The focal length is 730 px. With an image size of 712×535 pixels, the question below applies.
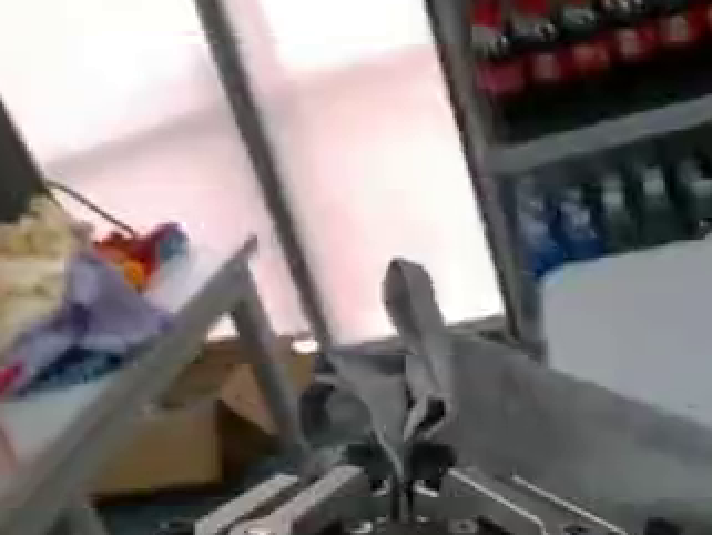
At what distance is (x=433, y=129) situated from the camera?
6.439 feet

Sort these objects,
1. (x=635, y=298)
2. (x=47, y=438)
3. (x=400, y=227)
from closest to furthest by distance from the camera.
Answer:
(x=635, y=298), (x=47, y=438), (x=400, y=227)

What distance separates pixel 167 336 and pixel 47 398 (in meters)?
0.140

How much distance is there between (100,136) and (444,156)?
1017mm

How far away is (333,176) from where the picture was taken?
2.070 meters

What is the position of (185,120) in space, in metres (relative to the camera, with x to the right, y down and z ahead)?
(-0.490, -0.418, 2.100)

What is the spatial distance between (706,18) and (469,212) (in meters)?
0.921

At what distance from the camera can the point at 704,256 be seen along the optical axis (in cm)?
54.7

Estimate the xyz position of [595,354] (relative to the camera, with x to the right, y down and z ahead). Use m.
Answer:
(0.154, 0.056, 0.472)

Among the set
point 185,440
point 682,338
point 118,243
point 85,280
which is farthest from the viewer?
point 185,440

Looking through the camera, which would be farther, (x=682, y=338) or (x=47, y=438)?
(x=47, y=438)

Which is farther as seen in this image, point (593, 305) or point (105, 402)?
point (105, 402)

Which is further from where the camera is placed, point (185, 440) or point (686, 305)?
point (185, 440)

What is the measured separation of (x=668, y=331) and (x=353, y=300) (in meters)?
1.752

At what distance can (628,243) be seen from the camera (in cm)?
133.3

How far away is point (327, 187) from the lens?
82.04 inches

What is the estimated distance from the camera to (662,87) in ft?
4.095

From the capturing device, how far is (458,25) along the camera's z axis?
47.76 inches

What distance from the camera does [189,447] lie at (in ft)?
6.171

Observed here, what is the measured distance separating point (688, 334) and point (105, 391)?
50.6 centimetres

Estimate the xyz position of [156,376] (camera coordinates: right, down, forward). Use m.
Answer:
(-0.215, 0.117, 0.785)

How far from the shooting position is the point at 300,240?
2146 millimetres

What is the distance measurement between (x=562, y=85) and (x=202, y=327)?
2.505ft
